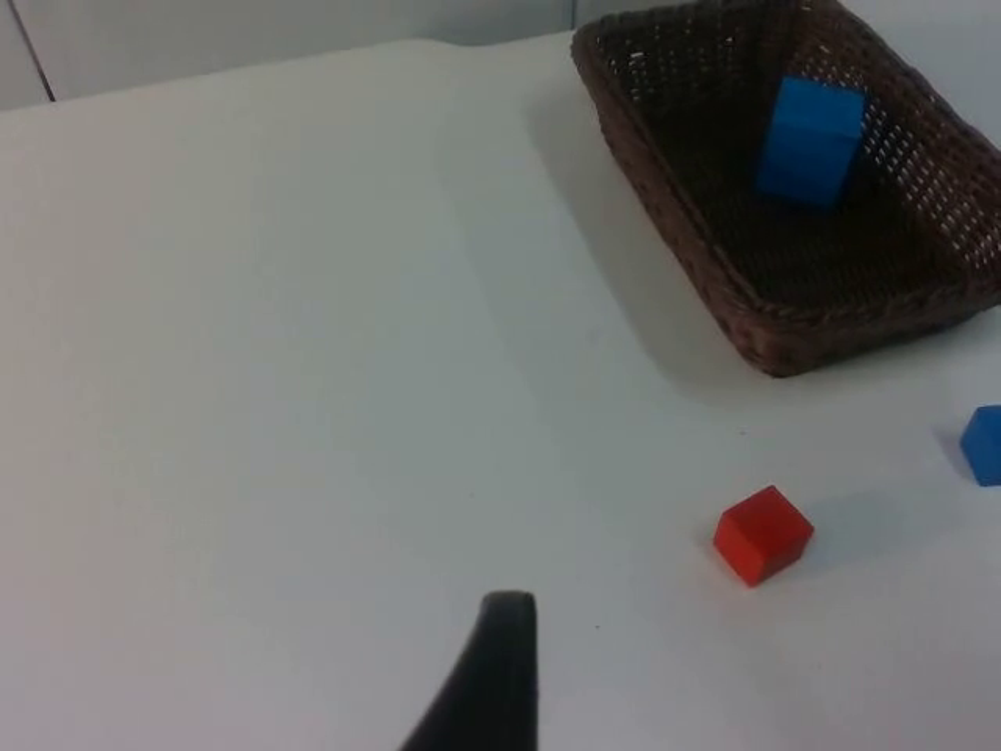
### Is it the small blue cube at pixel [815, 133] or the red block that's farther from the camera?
Between the small blue cube at pixel [815, 133] and the red block, the more distant from the lens is the small blue cube.

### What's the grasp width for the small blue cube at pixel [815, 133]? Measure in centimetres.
A grasp on the small blue cube at pixel [815, 133] requires a jaw opening of about 4.9 centimeters.

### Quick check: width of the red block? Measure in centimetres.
A gripper closing on the red block needs an opening of about 3.9 centimeters.

